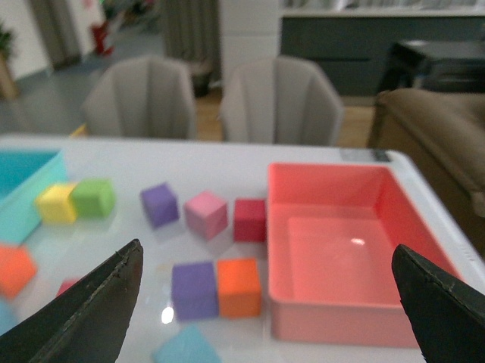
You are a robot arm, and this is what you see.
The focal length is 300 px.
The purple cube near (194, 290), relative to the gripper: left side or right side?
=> I'm going with left.
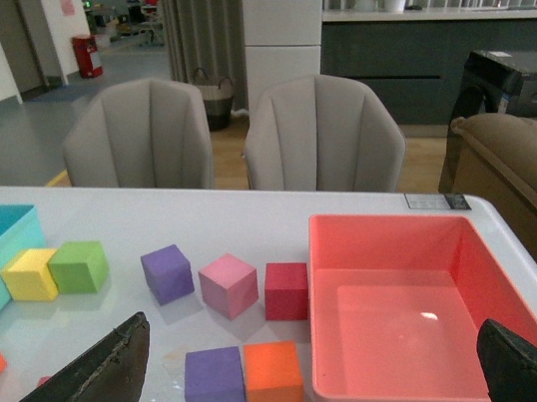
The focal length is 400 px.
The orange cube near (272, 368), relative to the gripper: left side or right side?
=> I'm going with left.
